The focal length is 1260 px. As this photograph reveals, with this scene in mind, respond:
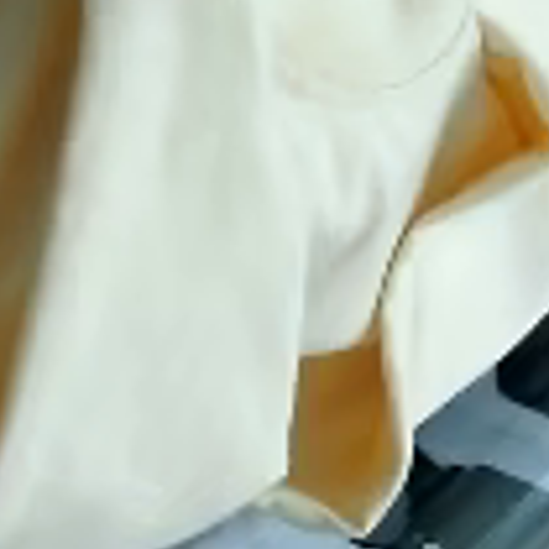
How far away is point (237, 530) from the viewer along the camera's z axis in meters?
0.41

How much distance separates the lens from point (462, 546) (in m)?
0.59

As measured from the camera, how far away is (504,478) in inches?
24.80

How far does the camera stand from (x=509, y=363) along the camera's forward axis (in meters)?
0.60

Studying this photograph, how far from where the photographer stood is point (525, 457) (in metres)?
0.65

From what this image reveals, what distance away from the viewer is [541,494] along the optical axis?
2.207ft
